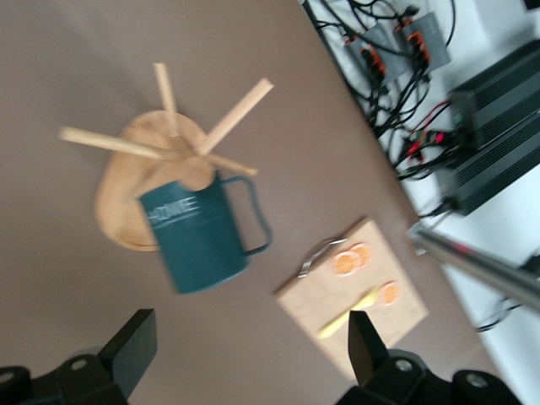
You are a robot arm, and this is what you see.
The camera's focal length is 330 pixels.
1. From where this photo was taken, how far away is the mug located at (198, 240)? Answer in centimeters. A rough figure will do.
28
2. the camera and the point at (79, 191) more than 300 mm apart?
yes
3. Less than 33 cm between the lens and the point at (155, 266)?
no
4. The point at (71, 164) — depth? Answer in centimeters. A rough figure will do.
45
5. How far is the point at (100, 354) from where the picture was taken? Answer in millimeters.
117
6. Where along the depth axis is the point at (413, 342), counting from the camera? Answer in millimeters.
819
